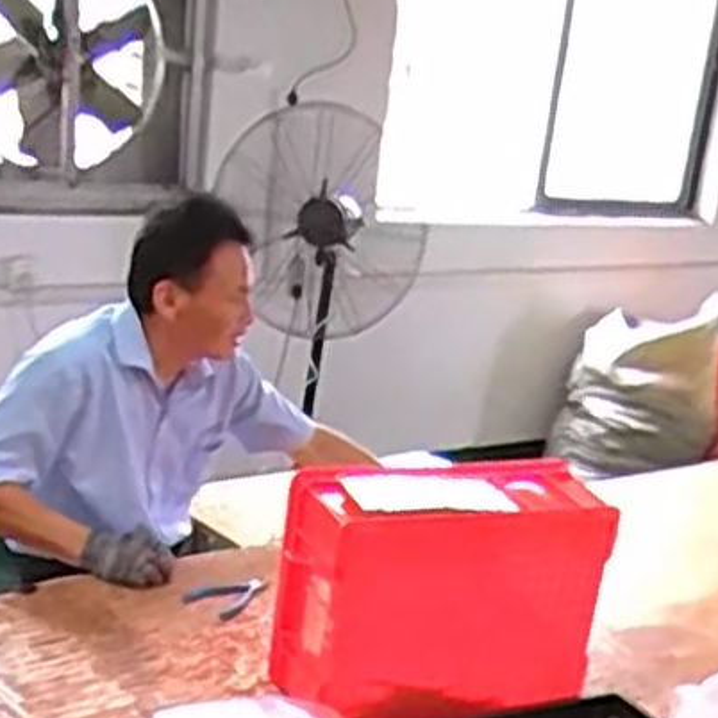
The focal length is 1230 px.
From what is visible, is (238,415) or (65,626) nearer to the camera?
(65,626)

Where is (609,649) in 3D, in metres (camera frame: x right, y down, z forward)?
(0.368, 0.426, 1.783)

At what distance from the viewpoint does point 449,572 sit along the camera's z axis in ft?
4.791

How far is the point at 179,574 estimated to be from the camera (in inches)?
73.40

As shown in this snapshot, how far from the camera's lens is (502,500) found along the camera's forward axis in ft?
5.047

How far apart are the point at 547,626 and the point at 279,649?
1.105 ft

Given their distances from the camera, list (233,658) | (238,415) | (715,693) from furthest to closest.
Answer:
(238,415)
(233,658)
(715,693)

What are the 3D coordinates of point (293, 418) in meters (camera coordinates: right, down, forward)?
(-0.116, 0.107, 2.184)

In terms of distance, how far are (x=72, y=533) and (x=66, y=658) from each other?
9.90 inches

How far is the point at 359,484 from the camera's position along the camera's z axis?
4.918 ft

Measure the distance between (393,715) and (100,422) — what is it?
2.098ft

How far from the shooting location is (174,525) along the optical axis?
6.755ft

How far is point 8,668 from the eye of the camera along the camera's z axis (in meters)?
1.503

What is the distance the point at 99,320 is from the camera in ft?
5.959

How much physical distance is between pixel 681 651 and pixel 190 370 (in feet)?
2.812

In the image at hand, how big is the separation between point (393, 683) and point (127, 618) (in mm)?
436

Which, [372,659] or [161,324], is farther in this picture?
[161,324]

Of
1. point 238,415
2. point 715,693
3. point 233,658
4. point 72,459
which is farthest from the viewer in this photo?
point 238,415

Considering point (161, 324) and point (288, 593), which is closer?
point (288, 593)

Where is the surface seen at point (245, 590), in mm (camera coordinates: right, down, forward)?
(-171, 348, 1822)

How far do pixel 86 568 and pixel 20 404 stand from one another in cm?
26.1

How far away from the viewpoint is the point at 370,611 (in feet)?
4.703

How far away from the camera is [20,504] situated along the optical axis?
5.795ft
